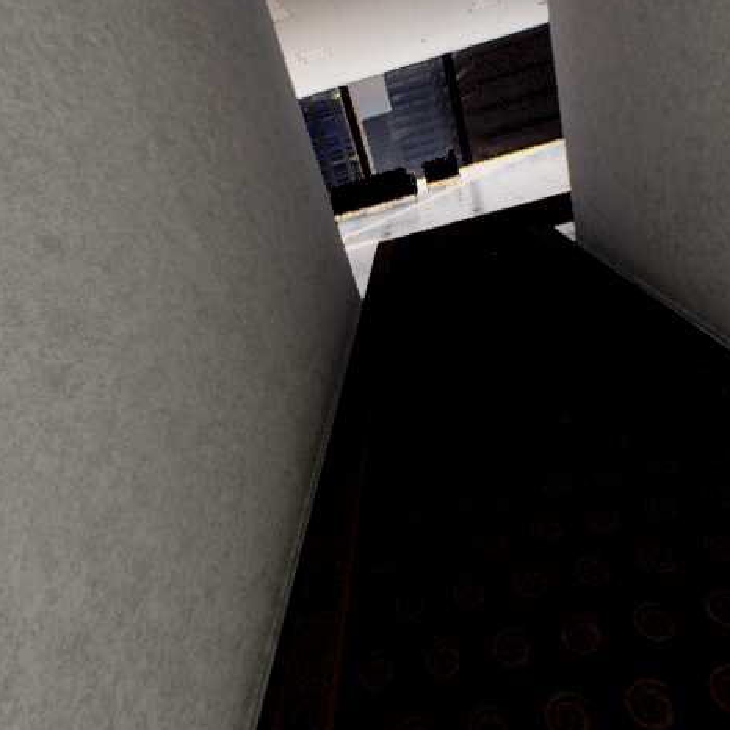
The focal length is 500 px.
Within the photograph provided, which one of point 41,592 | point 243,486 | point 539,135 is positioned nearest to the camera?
point 41,592

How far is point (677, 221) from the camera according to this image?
279cm

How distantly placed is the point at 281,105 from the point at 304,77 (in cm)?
815

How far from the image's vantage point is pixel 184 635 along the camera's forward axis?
1393mm

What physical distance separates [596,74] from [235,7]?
252 cm

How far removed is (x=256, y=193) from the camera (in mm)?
2824

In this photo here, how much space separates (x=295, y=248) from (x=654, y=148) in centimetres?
230

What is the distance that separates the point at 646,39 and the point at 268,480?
3076mm

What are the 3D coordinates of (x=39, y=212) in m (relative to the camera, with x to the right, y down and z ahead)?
(-0.77, -0.36, 1.26)

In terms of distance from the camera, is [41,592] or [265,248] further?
[265,248]

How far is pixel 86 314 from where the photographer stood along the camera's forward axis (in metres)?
1.33

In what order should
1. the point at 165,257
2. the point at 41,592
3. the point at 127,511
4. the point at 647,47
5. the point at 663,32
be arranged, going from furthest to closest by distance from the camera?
the point at 647,47 → the point at 663,32 → the point at 165,257 → the point at 127,511 → the point at 41,592

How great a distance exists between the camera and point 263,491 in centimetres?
205

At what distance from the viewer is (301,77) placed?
10.7 meters

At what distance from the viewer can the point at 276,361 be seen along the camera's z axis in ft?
8.26

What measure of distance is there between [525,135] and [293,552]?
238 ft

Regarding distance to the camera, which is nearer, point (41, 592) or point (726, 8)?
point (41, 592)

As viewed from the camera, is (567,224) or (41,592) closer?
(41,592)

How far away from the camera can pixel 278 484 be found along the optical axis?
7.19 ft

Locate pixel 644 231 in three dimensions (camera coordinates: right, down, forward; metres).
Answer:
(1.93, -0.92, 3.28)

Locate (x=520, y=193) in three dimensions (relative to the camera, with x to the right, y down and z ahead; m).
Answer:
(2.71, -2.96, 8.43)

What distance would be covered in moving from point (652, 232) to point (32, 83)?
330 centimetres

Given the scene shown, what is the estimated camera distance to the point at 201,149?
225cm
